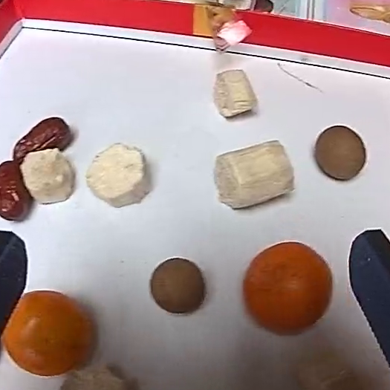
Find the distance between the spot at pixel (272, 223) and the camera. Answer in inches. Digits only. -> 7.9
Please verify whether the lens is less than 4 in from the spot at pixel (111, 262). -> no
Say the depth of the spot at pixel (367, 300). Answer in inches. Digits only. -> 4.1
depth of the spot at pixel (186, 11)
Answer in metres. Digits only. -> 0.250
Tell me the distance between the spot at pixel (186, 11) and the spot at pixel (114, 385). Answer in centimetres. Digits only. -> 20.1
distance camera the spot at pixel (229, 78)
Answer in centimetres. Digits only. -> 22.3
